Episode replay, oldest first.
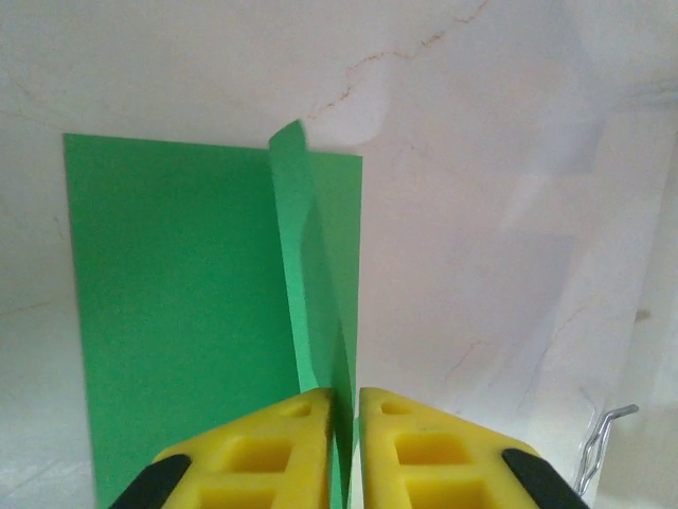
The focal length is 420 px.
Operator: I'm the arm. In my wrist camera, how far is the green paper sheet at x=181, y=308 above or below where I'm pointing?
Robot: 0.2 inches up
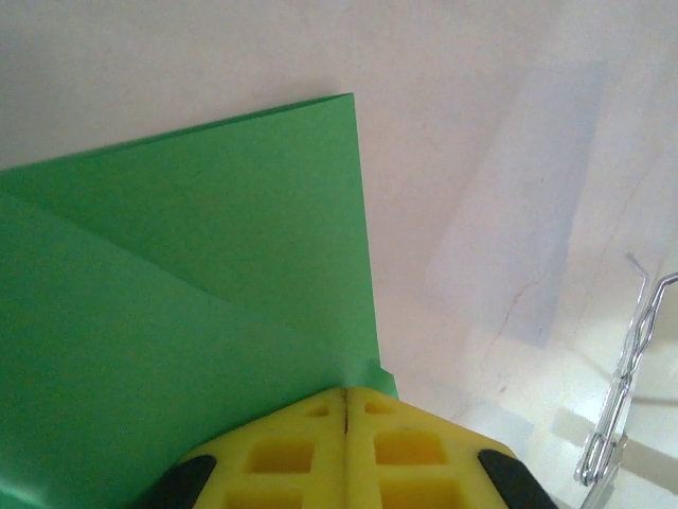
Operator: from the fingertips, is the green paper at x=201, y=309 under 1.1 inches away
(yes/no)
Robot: No
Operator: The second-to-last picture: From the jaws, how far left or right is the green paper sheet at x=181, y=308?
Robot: 1.9 inches left
